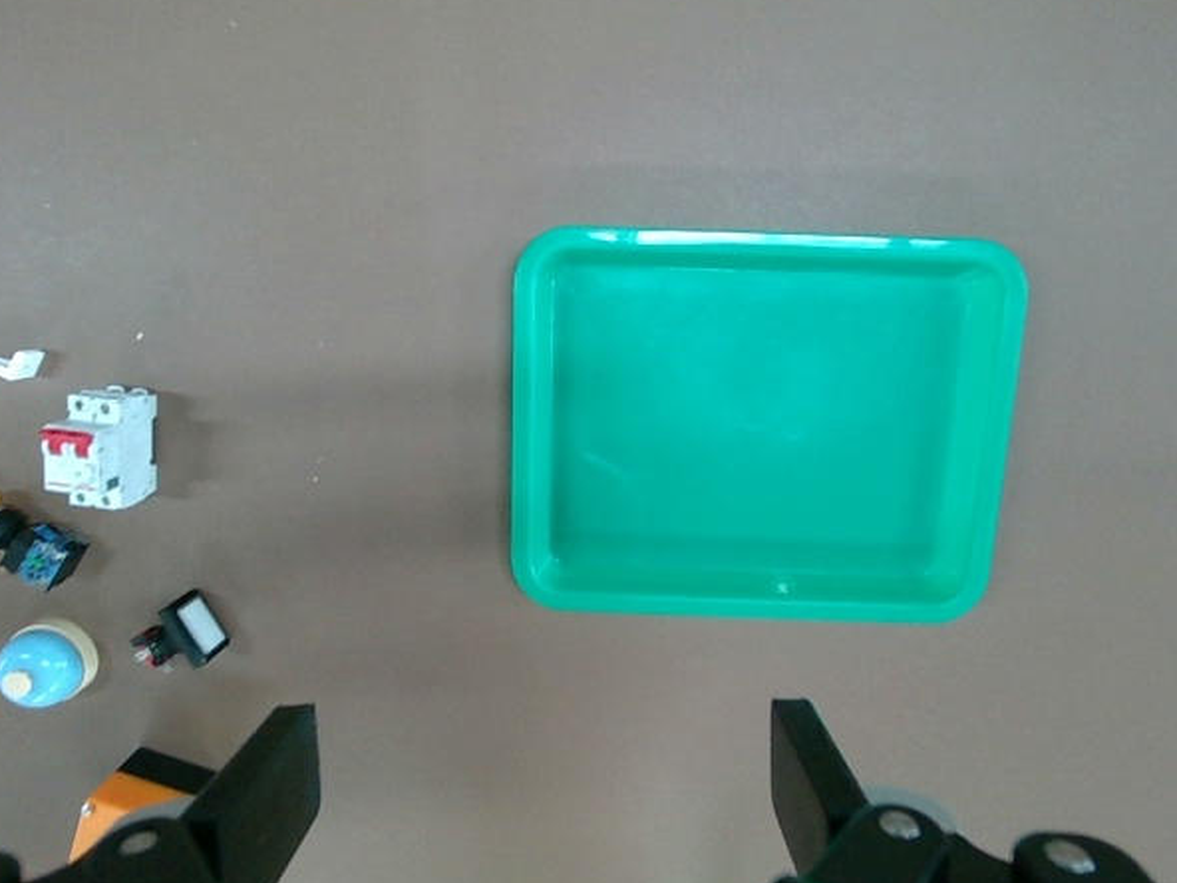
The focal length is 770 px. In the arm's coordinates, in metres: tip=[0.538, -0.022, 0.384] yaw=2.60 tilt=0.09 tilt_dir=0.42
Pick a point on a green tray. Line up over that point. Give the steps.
Green tray: pixel (764, 416)
Spot straight below the gripper: (601, 416)
Gap right in the picture ≈ 0.114 m
Gap up in the picture ≈ -0.001 m
Picture right, in the arm's axes = (cos(yaw), sin(yaw)) = (cos(2.60), sin(2.60)) = (-0.857, 0.516)
Picture up, in the arm's axes = (-sin(yaw), cos(yaw)) = (-0.516, -0.857)
Move = gap right × picture right + gap up × picture up = 0.114 × (-0.857, 0.516) + (-0.001) × (-0.516, -0.857) = (-0.097, 0.060) m
Goal = tip + move = (0.538, -0.022) + (-0.097, 0.060) = (0.441, 0.038) m
Length of the move = √((-0.097)² + 0.060²) = 0.114 m
Already lined up (within 0.02 m)? 0.114 ≥ 0.02, so no
